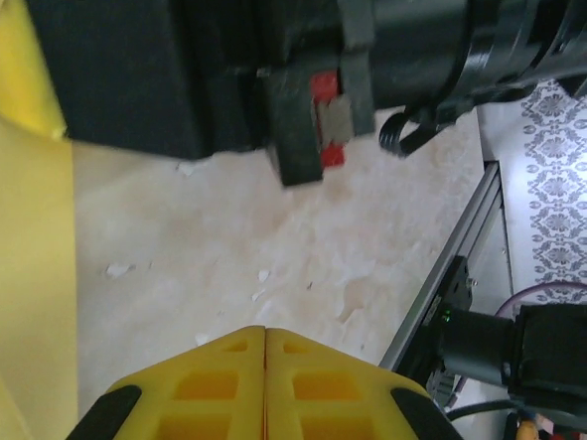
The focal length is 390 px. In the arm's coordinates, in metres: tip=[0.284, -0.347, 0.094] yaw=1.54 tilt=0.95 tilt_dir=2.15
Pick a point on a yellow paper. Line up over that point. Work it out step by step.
Yellow paper: pixel (12, 176)
Spot straight below the gripper: (107, 298)
Error right in the picture ≈ -0.032 m
Error up in the picture ≈ 0.044 m
Picture right, in the arm's axes = (cos(yaw), sin(yaw)) = (cos(1.54), sin(1.54)) = (0.031, 1.000)
Picture up, in the arm's axes = (-sin(yaw), cos(yaw)) = (-1.000, 0.031)
Move = error right * picture right + error up * picture up = -0.032 * (0.031, 1.000) + 0.044 * (-1.000, 0.031) = (-0.045, -0.031) m
Goal = tip + move = (0.284, -0.347) + (-0.045, -0.031) = (0.239, -0.378) m
Distance to move = sqrt((-0.045)^2 + (-0.031)^2) = 0.055 m
Lined up already (within 0.02 m)? 0.055 >= 0.02, so no
